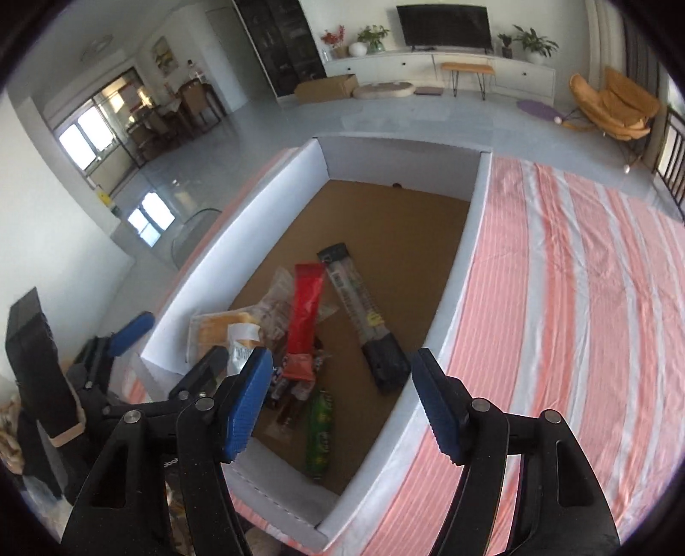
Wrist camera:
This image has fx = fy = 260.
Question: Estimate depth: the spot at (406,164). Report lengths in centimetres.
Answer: 38.9

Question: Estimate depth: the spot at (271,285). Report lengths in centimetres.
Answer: 37.1

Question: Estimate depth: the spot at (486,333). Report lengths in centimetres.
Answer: 26.5

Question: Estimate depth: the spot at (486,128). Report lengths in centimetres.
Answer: 140.9

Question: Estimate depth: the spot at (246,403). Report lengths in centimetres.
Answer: 8.1

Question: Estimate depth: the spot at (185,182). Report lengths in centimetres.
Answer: 229.7

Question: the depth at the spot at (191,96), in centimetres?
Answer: 262.9

